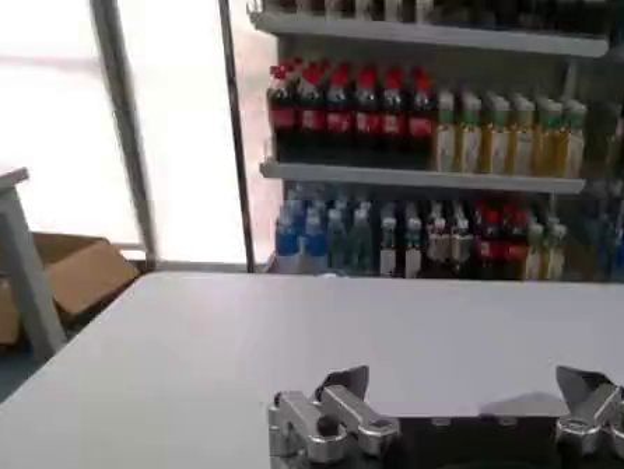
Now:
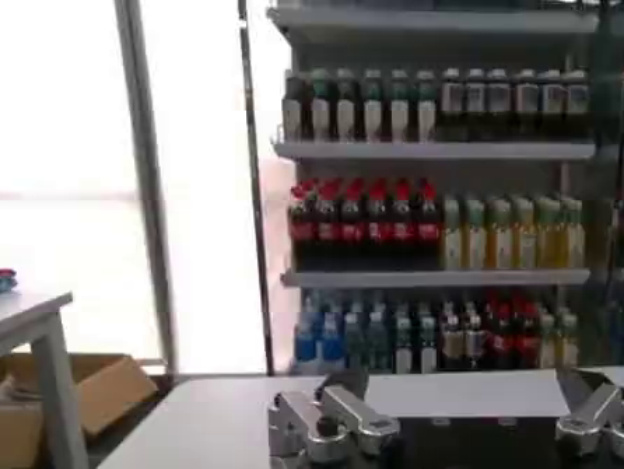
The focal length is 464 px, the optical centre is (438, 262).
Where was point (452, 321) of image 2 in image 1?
[439, 224]
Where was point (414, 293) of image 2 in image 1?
[402, 191]
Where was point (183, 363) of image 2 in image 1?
[165, 248]
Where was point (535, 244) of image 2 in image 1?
[531, 149]
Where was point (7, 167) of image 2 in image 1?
out of view
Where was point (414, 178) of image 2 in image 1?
[408, 66]
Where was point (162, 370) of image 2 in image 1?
[142, 255]
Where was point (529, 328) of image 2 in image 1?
[517, 236]
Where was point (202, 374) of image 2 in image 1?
[180, 263]
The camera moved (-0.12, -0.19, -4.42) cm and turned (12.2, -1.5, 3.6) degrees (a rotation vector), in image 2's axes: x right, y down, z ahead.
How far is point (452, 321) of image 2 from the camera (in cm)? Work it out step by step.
Same point in image 1: (439, 224)
Lens distortion: small
With the camera's turn undone = (439, 224) rotated by (-12.2, 1.5, -3.6) degrees = (452, 323)
Parallax in y = 323 - 321 = 2 px, too small to triangulate
Depth: about 137.3 cm
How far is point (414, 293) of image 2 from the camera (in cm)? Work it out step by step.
Same point in image 1: (402, 191)
Lens distortion: small
With the camera's turn undone = (402, 191) rotated by (-12.2, 1.5, -3.6) degrees = (413, 292)
Parallax in x = 413 - 414 = -1 px, too small to triangulate
Depth: about 158.4 cm
